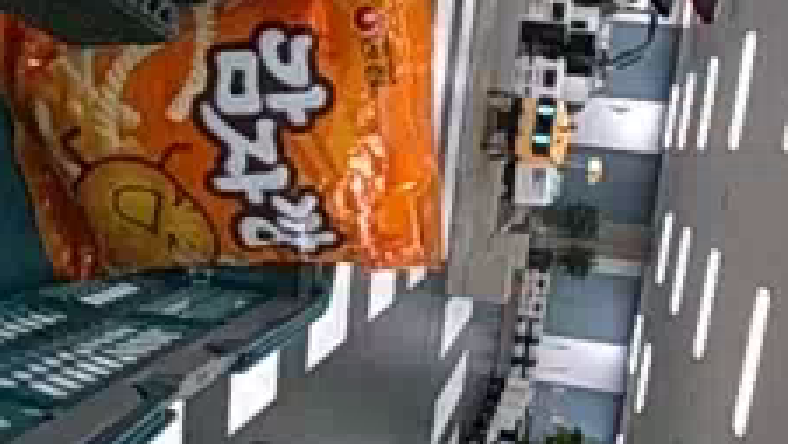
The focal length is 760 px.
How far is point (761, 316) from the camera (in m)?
6.17
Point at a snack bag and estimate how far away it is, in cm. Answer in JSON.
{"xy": [229, 145], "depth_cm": 38.0}
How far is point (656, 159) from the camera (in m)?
12.98
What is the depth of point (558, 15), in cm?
877.1
